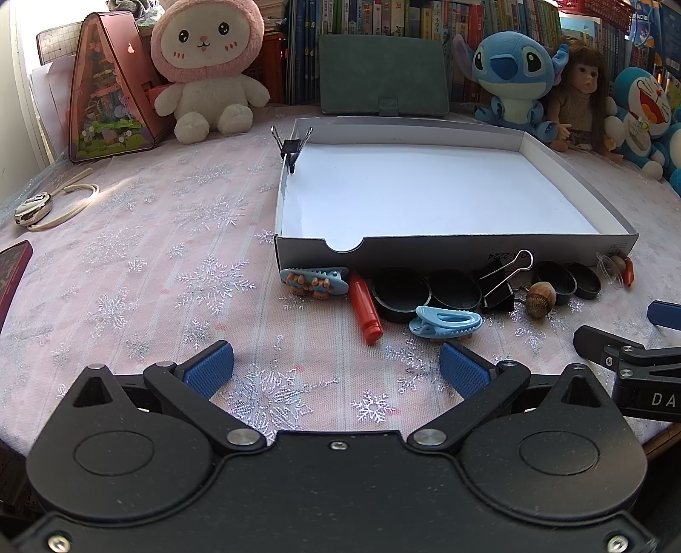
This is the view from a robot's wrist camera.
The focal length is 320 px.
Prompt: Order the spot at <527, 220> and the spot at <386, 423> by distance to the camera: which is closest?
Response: spot at <386, 423>

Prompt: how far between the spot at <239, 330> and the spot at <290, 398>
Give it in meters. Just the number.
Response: 0.049

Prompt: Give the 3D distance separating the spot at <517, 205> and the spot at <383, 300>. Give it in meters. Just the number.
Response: 0.191

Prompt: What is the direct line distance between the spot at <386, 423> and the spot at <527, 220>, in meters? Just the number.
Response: 0.221

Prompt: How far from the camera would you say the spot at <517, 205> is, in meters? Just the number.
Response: 0.265

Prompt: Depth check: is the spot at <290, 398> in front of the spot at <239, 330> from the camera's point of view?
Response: yes

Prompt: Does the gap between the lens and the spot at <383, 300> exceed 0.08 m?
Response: yes

